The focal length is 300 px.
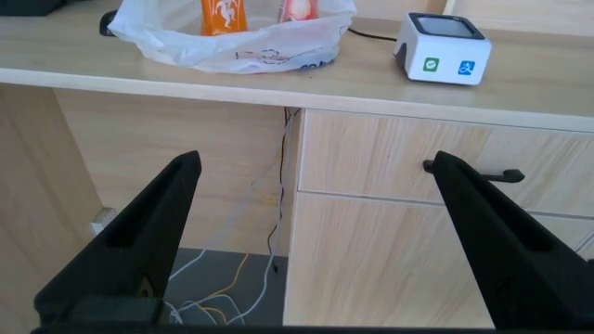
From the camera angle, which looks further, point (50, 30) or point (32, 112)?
point (32, 112)

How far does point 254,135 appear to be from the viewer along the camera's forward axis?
35.31 inches

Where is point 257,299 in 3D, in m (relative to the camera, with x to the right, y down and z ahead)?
(-0.138, 0.450, 1.097)

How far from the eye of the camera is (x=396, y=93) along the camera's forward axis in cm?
36.5

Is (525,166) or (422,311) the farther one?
(422,311)

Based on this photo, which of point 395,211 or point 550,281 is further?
point 395,211

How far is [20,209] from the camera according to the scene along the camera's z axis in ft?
2.72

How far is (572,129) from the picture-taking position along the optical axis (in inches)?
14.10

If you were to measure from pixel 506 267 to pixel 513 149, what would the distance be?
368 millimetres

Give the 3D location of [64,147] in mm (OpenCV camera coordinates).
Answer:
(-713, -81, 935)

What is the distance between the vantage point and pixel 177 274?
1.16m

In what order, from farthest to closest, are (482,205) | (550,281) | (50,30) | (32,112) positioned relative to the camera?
(32,112), (50,30), (482,205), (550,281)

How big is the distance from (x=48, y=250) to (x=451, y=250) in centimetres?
111.2

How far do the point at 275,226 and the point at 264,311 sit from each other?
0.963 ft

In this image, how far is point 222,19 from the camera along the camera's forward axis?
0.40m

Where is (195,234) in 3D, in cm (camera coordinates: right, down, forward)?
(-39.8, 23.9, 120.8)

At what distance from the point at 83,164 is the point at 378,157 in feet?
3.37

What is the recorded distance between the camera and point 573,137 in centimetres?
36.6

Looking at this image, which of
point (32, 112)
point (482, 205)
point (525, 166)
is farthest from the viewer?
point (32, 112)

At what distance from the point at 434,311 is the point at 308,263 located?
0.29 metres

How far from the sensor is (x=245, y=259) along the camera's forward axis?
1.20 metres

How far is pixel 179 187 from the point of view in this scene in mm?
107

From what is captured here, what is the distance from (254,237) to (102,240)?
112.6 cm
